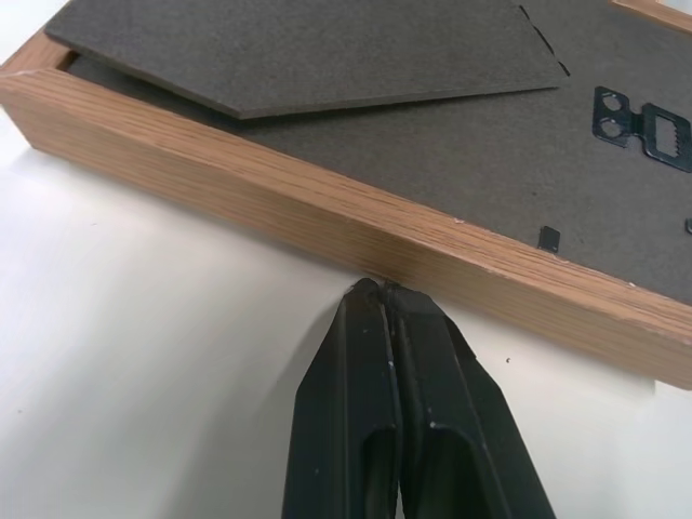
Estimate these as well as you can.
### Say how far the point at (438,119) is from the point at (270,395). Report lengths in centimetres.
Roughly 7.5 cm.

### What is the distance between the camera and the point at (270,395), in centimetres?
Roughly 9.4 cm.

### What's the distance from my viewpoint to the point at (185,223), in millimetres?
Roughly 108 mm.

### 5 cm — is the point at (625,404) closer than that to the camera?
No.

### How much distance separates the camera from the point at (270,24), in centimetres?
Roughly 9.9 cm.

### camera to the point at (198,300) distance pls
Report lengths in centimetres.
Roughly 10.1 cm.

